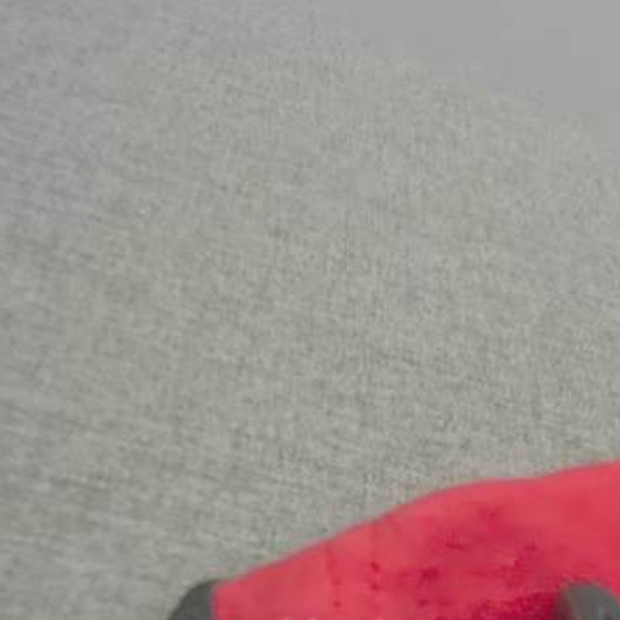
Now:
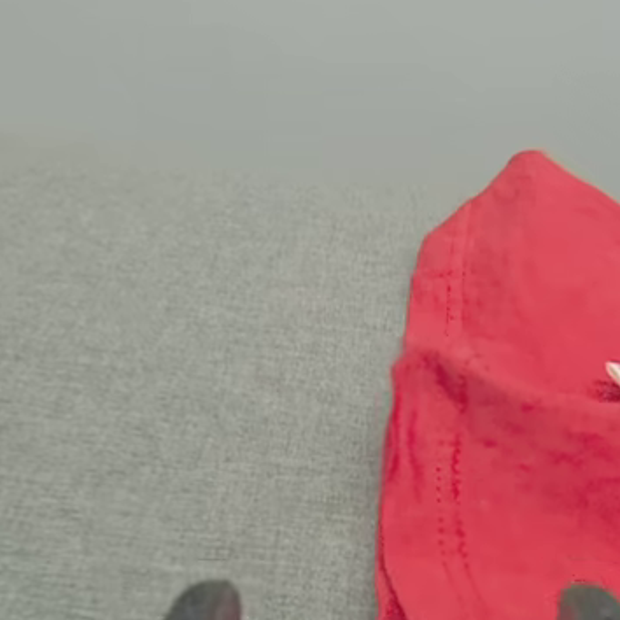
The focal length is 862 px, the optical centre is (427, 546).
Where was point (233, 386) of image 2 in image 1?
out of view
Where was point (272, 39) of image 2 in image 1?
out of view
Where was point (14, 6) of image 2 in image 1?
out of view
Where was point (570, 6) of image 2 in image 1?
out of view
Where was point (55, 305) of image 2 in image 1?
out of view
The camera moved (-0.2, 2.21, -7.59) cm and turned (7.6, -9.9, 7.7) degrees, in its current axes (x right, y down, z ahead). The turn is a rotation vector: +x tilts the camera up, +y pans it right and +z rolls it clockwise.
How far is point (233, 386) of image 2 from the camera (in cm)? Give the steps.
In image 1: out of view, so can't triangulate
Depth ≈ 22.6 cm
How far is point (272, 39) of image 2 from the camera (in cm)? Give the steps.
In image 1: out of view, so can't triangulate
Depth ≈ 62.5 cm
